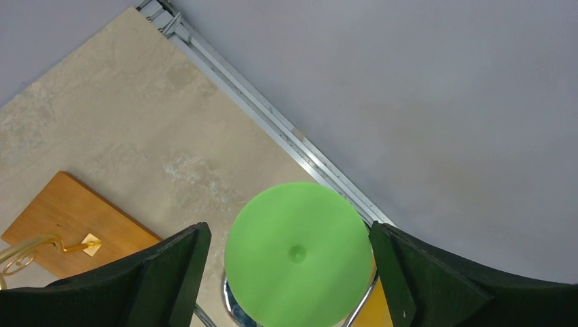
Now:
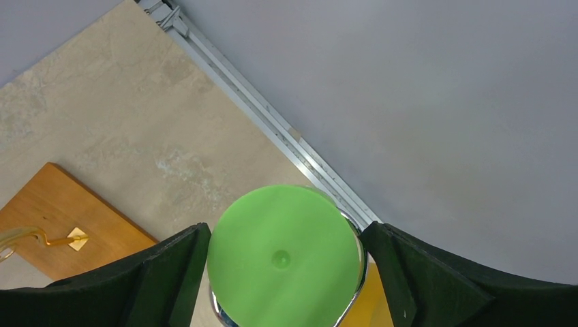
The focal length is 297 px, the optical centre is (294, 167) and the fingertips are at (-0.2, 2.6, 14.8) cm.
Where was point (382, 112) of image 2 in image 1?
[383, 111]
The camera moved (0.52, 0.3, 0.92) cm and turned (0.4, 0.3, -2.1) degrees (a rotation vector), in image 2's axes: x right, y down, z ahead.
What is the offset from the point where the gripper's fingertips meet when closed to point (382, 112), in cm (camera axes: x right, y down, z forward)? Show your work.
Same point in image 1: (383, 111)
Lens distortion: small
With the camera's turn undone = (383, 111) rotated by (-0.4, -0.3, 2.1) degrees = (383, 116)
Disparity in y = 116 - 112 = 4 px, too small to triangulate
Depth: about 30.5 cm
Right of the camera = (x - centre x) * depth / focal length = (382 - 294) * 30.5 / 297 = 9.0 cm
Down from the camera = (y - centre y) * depth / focal length = (112 - 167) * 30.5 / 297 = -5.6 cm
From the fingertips = (right, down, depth) - fingertips = (9.0, -5.6, 30.5) - (-0.2, 2.6, 14.8) = (9.2, -8.2, 15.7) cm
Between the fingers? no
